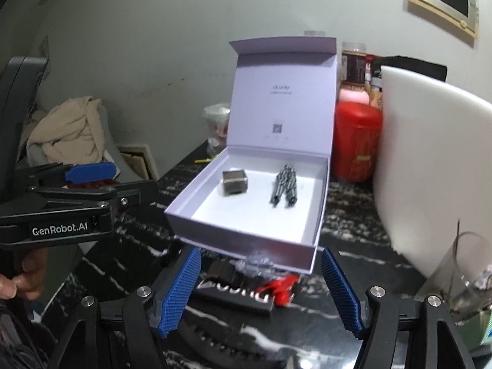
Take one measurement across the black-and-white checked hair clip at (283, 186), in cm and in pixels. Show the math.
True span ~ 4.2 cm
Opposite edges: (273, 186), (296, 186)
Span in the image = 296 - 273 = 23 px
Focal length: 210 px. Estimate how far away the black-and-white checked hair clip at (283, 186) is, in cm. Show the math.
Depth = focal length * true span / span in the image = 210 * 4.2 / 23 = 38.3 cm
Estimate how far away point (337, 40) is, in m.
0.429
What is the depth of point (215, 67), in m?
0.590
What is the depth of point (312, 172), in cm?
42.3
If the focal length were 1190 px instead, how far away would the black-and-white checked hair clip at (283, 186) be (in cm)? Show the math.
Depth = focal length * true span / span in the image = 1190 * 4.2 / 23 = 217.3 cm
